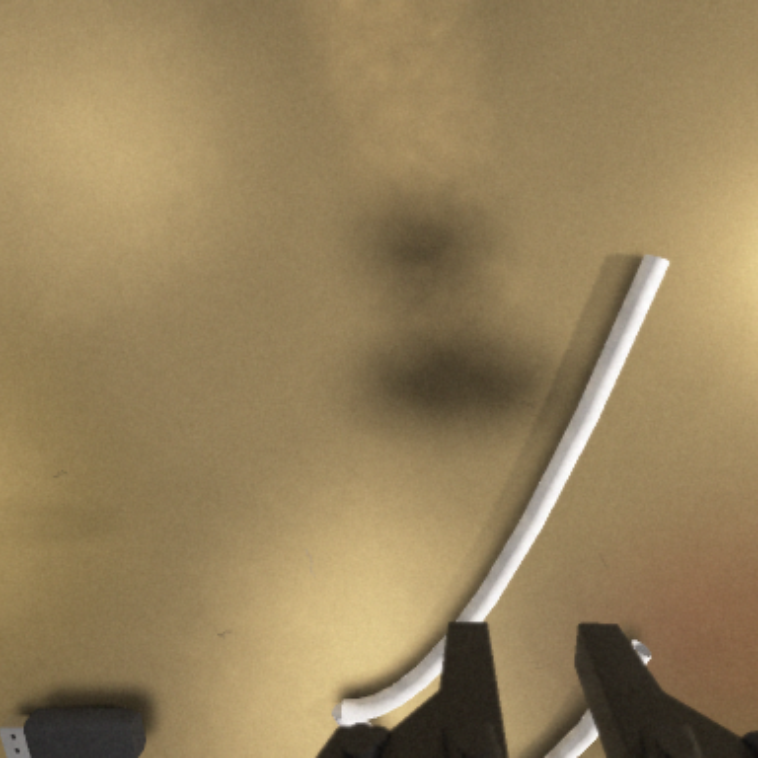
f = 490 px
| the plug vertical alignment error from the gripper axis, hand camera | down by 8.8 centimetres |
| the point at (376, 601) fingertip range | 8.3 centimetres |
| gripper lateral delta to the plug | left by 13.8 centimetres |
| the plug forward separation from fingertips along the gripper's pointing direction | 5.2 centimetres |
